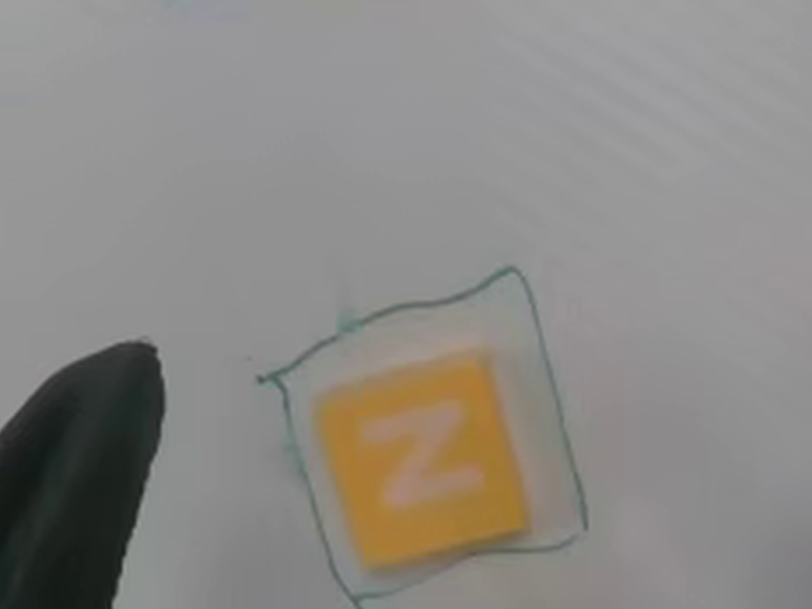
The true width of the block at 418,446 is 3.3 cm.
